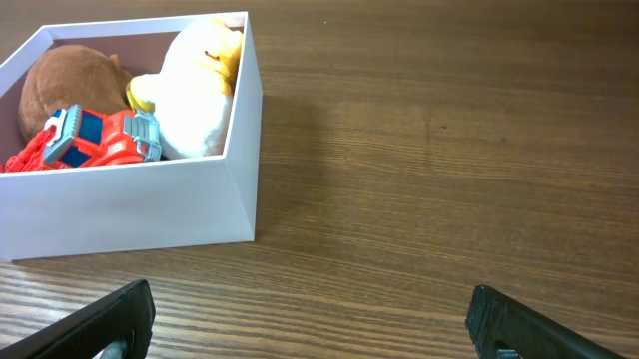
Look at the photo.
1. How far in front of the tool tip does the brown plush at x=74, y=76 sit along the gripper's pointing direction, ignoring sideways offset? Report lengths in millimeters.
193 mm
2. depth of the white plush duck at x=187, y=93
Report lengths in millimeters.
248 mm
3. How far is the white plush duck at x=187, y=93 laterally from where the fingertips are? Report lengths in millimeters.
101 mm left
4. The brown plush at x=74, y=76, left or right of the fingertips, and how much? Report lengths in millimeters.
195 mm left
